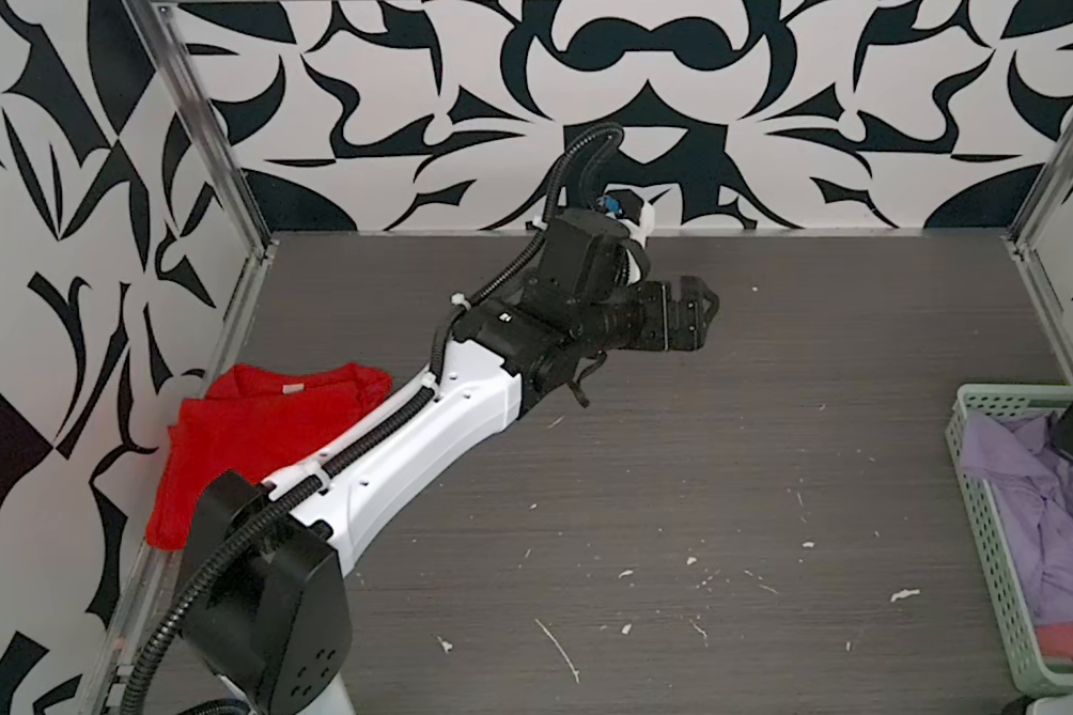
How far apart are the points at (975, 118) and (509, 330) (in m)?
0.848
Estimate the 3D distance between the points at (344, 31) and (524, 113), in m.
0.253
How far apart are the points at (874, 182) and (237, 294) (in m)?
0.981
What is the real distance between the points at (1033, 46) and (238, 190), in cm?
111.0
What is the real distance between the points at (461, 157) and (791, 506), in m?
0.651
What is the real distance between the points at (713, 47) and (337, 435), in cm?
74.9
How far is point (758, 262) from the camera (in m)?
1.271
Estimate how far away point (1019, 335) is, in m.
1.131
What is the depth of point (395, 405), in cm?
52.5
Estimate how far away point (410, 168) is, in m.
1.187
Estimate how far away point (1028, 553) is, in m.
0.834
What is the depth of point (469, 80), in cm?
108.9
